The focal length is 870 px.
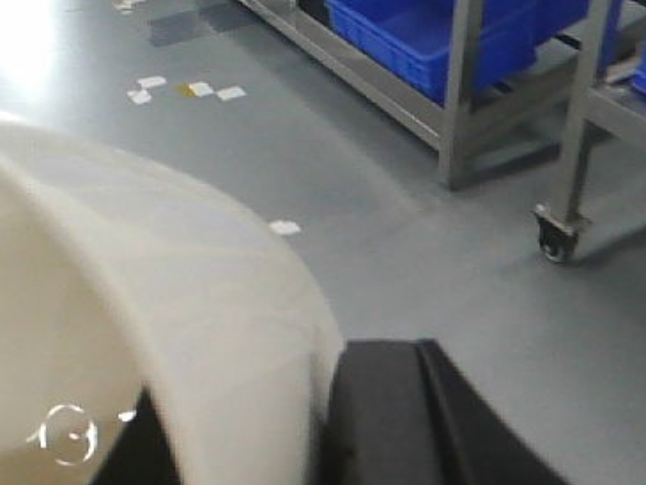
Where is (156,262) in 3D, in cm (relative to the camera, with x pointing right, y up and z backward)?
(-1.7, -0.2, -9.2)

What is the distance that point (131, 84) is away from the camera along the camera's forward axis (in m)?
2.194

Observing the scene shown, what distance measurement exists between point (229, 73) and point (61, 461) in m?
2.144

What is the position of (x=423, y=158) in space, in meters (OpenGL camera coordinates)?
(0.224, 0.187, -1.942)

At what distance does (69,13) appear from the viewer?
2510mm

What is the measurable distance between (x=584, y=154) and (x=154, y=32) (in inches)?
53.29

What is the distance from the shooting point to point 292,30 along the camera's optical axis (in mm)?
2183

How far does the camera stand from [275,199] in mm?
1828

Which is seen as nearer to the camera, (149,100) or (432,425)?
(432,425)

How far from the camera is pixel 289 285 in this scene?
4.73 inches

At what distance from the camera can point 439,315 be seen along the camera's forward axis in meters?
1.568

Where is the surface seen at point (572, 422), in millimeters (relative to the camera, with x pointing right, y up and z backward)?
(380, -272, -1390)

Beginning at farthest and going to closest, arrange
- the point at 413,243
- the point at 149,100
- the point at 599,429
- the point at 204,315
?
the point at 149,100
the point at 413,243
the point at 599,429
the point at 204,315

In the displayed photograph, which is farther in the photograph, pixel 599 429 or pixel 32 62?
pixel 32 62

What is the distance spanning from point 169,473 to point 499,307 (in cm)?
153.9

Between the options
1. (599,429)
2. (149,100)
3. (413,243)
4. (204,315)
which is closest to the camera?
(204,315)

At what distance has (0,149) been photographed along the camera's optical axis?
8.8 centimetres

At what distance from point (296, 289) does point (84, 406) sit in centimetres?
6.0

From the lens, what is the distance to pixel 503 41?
1.786 meters

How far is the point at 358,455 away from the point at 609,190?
186.3cm

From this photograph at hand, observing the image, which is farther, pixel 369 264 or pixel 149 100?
pixel 149 100

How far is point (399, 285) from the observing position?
1.627m
